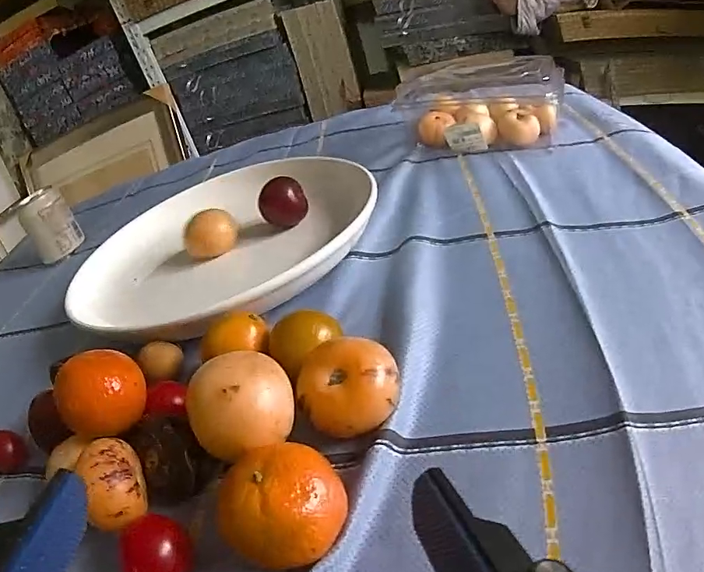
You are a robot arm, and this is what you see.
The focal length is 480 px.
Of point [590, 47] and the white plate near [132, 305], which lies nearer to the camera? The white plate near [132, 305], it seems.
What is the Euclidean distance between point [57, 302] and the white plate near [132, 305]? About 13.7 cm apart.
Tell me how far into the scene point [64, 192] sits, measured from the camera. Its depth is about 139.0 cm.
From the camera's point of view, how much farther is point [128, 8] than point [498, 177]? My estimate is 77.4 cm.
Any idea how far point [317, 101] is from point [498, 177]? 110.4 cm
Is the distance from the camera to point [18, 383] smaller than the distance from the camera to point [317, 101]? Yep.
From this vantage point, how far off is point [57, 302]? About 40.8 cm from the camera.
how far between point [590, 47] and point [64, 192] Around 169.2 cm.
